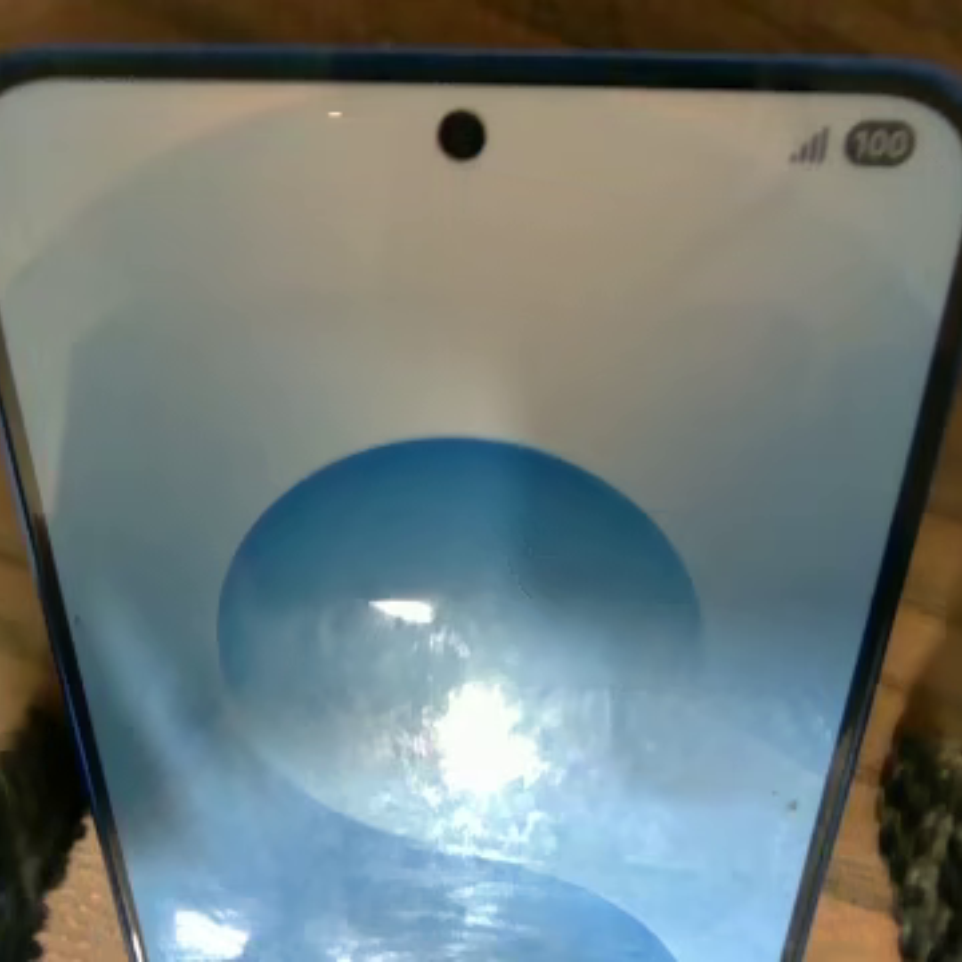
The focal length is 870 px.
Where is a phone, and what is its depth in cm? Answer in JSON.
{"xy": [471, 332], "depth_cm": 6.8}
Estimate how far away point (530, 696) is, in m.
0.082
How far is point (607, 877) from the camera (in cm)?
9.2
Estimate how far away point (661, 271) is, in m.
0.067
